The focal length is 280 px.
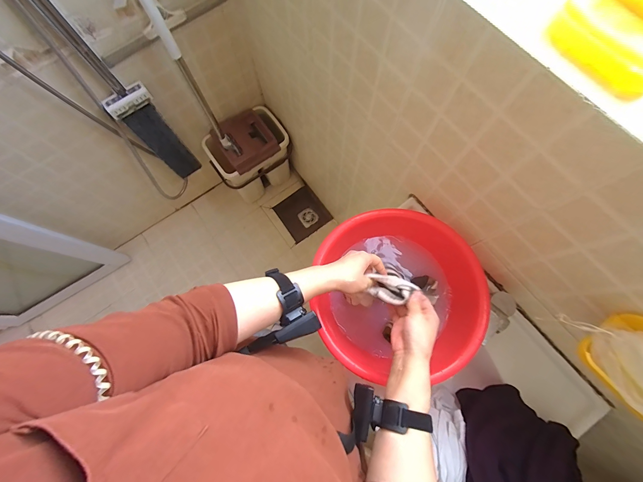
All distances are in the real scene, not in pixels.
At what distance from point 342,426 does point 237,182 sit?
1062 millimetres

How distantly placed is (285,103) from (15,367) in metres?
1.035

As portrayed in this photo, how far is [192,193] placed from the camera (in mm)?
1408

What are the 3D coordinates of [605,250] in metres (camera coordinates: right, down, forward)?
(0.394, 0.014, 0.388)

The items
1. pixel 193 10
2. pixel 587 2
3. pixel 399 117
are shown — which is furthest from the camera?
pixel 193 10

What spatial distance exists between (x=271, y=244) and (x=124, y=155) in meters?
0.714

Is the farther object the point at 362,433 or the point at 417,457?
the point at 362,433

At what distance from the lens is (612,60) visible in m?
0.300

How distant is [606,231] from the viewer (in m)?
0.370

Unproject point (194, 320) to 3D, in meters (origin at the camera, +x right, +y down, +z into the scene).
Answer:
(-0.154, 0.095, 0.335)

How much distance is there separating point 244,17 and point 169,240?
1054 millimetres

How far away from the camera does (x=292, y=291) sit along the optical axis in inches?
16.22

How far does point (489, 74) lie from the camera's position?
365 mm

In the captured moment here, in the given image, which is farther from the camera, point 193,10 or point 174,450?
point 193,10

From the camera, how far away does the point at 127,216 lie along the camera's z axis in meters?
1.250

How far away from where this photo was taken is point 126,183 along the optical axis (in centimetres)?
110.3

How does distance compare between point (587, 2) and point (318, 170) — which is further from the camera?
point (318, 170)

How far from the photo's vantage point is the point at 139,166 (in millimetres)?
1074

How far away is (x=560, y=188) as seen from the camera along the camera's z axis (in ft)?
1.258

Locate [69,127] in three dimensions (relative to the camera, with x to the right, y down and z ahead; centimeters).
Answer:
(-77.2, -34.7, 85.1)

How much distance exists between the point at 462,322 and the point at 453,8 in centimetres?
50.7

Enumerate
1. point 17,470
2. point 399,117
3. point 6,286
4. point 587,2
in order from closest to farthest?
point 17,470 < point 587,2 < point 399,117 < point 6,286

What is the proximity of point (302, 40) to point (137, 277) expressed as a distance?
1299 mm
